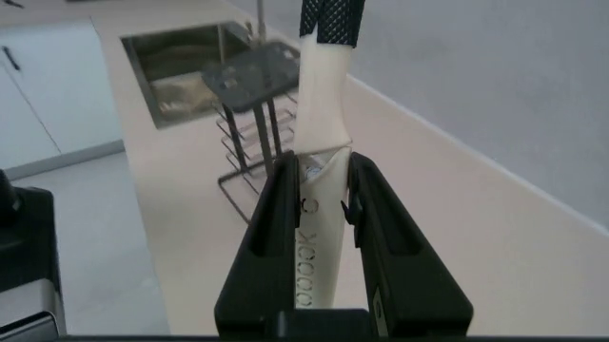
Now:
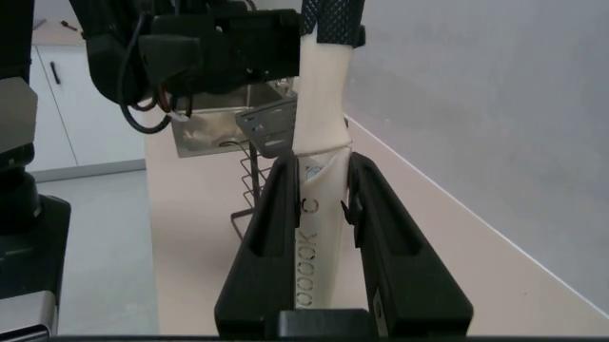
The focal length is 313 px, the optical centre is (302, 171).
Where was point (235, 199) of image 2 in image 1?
[219, 163]
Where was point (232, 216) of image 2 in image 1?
[219, 180]
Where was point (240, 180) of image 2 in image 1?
[220, 142]
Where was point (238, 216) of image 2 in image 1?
[225, 179]
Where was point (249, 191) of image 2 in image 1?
[232, 153]
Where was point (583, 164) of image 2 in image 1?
[571, 84]
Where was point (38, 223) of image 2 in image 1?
[21, 216]
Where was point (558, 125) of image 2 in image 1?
[544, 46]
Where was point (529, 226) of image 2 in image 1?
[519, 155]
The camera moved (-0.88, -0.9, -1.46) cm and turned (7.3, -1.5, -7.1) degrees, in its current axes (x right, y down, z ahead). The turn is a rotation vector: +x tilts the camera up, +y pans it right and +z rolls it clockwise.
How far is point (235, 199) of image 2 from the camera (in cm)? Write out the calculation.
Same point in image 1: (219, 163)
Lens distortion: small
Without the rotation = (219, 163) rotated by (-7.3, 1.5, 7.1) degrees = (227, 193)
Disparity in x = 227 - 235 = -8 px, too small to triangulate
Depth by eye ≈ 52.6 cm
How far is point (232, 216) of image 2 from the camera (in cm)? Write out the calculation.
Same point in image 1: (219, 180)
Lens distortion: small
Without the rotation = (219, 180) rotated by (-7.3, 1.5, 7.1) degrees = (224, 210)
Disparity in x = 224 - 232 = -8 px, too small to triangulate
Depth by eye ≈ 49.2 cm
